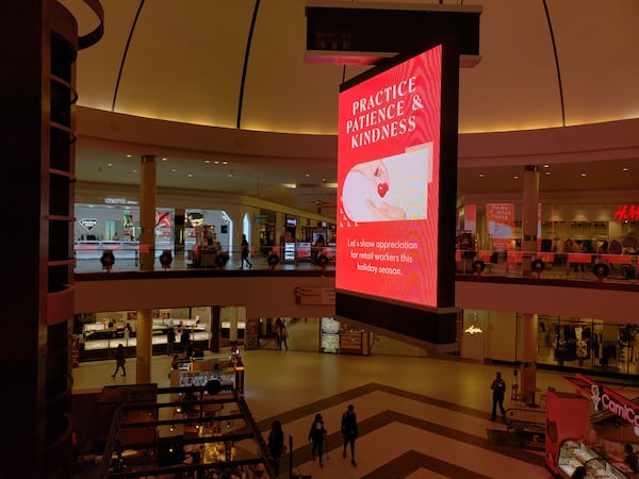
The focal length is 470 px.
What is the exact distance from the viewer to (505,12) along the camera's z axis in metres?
14.1

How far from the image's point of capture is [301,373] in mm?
18453

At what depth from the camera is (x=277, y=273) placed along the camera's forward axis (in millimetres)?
16094

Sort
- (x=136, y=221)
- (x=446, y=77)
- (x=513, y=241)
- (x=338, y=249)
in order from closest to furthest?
1. (x=446, y=77)
2. (x=338, y=249)
3. (x=513, y=241)
4. (x=136, y=221)

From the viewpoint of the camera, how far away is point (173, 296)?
14836mm

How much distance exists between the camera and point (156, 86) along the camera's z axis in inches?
589

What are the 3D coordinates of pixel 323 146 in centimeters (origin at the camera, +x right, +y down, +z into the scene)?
(13, -319, 1616)

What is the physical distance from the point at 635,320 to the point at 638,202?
9333 millimetres

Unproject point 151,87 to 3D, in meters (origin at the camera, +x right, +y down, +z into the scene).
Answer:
(-5.30, -4.79, 14.91)

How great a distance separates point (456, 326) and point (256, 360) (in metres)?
18.0

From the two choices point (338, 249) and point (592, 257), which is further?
point (592, 257)

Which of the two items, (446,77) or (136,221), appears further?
(136,221)

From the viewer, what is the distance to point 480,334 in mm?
21156

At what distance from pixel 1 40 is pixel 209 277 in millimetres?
11849

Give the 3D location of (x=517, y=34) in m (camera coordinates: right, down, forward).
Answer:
(6.04, -6.27, 14.43)

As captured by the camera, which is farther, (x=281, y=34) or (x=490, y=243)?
(x=490, y=243)

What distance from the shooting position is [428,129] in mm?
3621

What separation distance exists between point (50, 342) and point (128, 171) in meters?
14.1

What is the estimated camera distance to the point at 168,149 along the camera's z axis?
14.9 m

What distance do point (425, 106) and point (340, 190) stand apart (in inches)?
59.2

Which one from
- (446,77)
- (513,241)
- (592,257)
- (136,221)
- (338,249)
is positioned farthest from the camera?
(136,221)

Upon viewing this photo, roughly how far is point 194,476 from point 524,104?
14351mm

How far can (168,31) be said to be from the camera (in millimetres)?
14383
